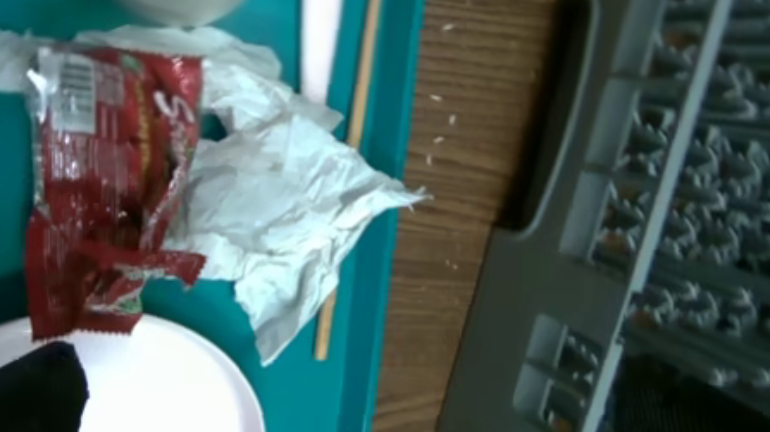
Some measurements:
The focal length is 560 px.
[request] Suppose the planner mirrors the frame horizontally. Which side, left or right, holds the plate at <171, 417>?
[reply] Right.
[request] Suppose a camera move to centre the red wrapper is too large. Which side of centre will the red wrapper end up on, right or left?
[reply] Right.
